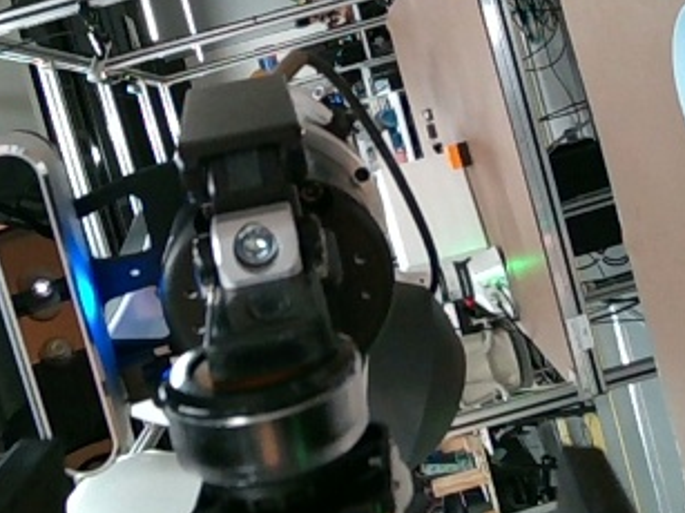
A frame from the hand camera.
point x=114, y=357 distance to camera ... 31.3 centimeters
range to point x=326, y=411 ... 18.7 centimeters
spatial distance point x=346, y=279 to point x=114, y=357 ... 9.6 centimeters
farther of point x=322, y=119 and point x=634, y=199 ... Point x=634, y=199
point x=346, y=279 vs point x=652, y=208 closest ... Point x=346, y=279
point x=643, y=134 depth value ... 110.0 centimeters
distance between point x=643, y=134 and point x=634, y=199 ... 14.8 centimeters
